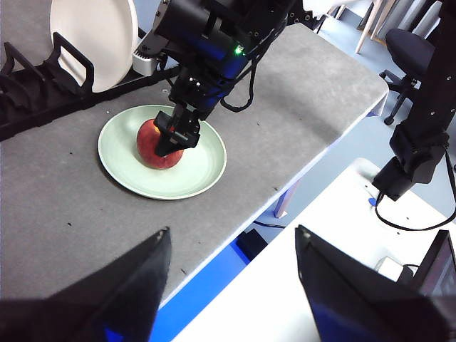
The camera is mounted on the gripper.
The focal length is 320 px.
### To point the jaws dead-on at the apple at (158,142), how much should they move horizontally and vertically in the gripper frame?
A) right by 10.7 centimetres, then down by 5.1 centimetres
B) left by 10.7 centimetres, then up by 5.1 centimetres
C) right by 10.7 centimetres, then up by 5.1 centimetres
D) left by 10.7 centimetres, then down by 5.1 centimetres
D

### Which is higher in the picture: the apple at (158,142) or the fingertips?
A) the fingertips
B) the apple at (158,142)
B

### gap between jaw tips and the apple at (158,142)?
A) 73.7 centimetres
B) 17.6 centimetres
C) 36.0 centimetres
C

